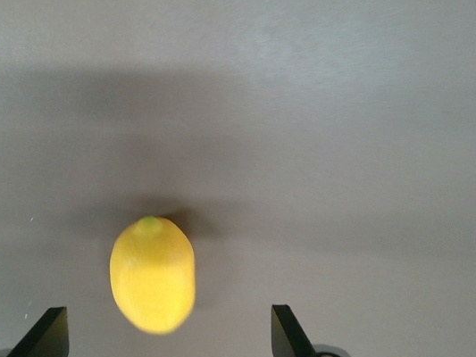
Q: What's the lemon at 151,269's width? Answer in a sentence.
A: The real-world width of the lemon at 151,269 is close to 5.7 cm.
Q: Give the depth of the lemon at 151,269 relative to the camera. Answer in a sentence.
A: The depth of the lemon at 151,269 is 22.6 cm.
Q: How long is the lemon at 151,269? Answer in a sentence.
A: The longest visible dimension of the lemon at 151,269 is 8.3 cm.
